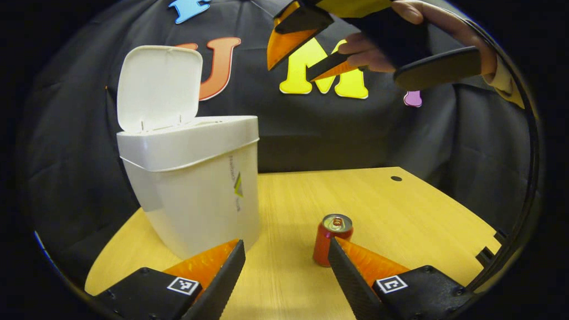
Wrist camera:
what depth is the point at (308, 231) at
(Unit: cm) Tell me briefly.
The point at (308, 231) is at a depth of 38.1 centimetres.
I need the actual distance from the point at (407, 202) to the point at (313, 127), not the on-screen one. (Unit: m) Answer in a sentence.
Measured in 3D, the distance from the point at (407, 202) to the point at (313, 127) is 0.444 metres.
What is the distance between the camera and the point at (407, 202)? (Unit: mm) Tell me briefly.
The point at (407, 202) sits 470 millimetres from the camera.
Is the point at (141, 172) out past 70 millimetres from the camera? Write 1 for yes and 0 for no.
1
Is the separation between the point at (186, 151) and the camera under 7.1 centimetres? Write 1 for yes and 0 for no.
0
